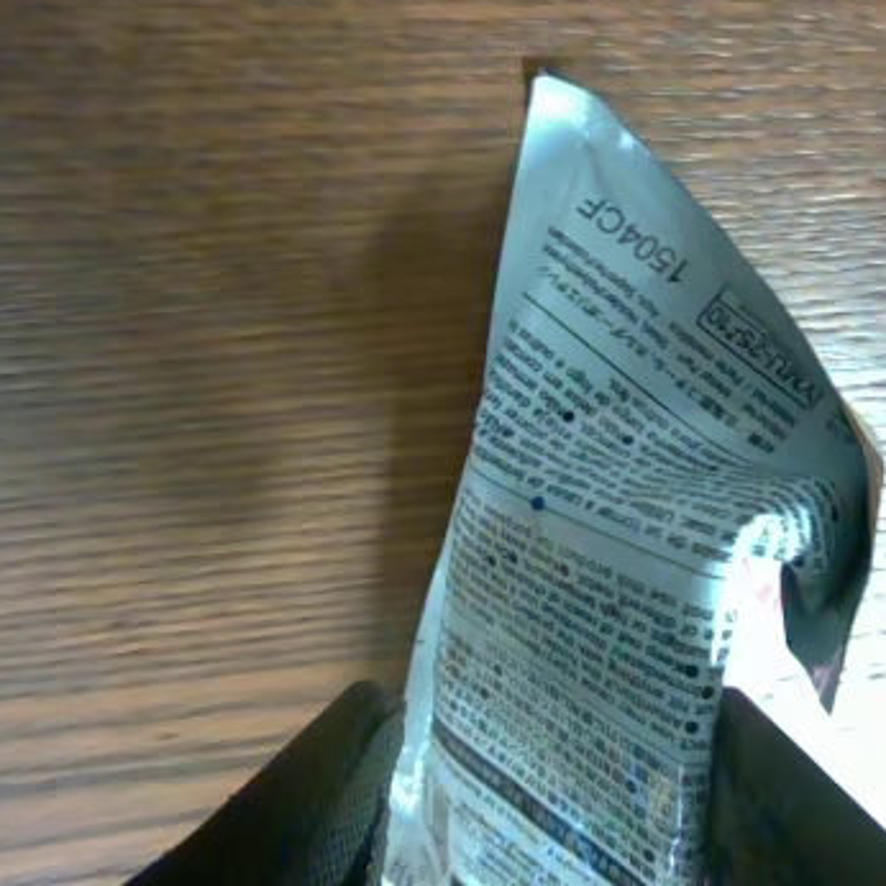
Input: I need to line up with the silver packet at (x=626, y=426). How far sideways? Tell me briefly.
Output: From here, 0.9 centimetres to the right.
Input: If I want the jaws centered on the silver packet at (x=626, y=426) vertically in the wrist view, how far up or down do I go? Answer in a sentence.
Output: It's 3.5 centimetres up.
